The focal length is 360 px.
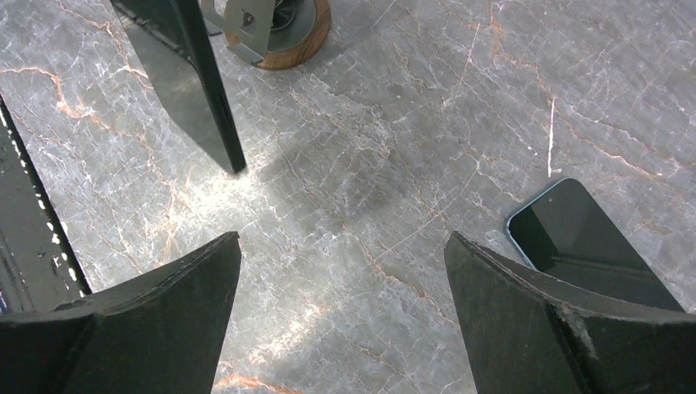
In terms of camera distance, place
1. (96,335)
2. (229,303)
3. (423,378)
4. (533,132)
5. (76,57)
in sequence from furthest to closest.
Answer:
(76,57) > (533,132) > (423,378) > (229,303) > (96,335)

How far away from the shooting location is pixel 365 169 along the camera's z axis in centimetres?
29.1

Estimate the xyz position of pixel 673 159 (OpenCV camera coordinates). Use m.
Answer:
(0.263, -0.031, 0.283)

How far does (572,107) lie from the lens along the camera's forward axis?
292 millimetres

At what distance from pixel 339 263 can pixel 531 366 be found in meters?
0.207

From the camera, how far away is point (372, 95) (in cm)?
30.0

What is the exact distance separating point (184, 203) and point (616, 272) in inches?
13.52

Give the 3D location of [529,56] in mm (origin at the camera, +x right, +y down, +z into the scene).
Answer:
(156, -121, 299)

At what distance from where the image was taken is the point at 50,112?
0.309 m

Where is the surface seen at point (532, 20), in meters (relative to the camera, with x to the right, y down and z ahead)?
(0.160, -0.153, 0.304)

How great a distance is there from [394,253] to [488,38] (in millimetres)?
201

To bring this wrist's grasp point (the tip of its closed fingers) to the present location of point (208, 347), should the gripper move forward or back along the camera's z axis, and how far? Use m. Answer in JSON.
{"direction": "back", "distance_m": 0.036}

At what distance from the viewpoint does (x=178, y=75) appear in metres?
0.145

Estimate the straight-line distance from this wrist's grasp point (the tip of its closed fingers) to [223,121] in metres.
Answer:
0.071

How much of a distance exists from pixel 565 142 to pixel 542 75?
0.060m

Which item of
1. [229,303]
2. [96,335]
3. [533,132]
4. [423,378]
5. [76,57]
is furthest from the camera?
[76,57]

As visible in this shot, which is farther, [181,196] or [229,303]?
[181,196]

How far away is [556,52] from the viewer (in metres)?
0.299

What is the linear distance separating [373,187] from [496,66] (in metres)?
0.147

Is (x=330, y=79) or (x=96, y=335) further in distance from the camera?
(x=330, y=79)

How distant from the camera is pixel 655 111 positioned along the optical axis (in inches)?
11.36

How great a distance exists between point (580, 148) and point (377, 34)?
19.3cm

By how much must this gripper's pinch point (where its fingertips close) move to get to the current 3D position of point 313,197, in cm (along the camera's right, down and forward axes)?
(-2.5, -1.7, 14.0)

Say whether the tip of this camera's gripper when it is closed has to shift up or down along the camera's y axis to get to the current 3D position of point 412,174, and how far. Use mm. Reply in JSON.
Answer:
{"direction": "up", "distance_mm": 36}

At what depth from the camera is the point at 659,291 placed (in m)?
0.264

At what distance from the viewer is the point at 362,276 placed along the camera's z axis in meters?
0.280
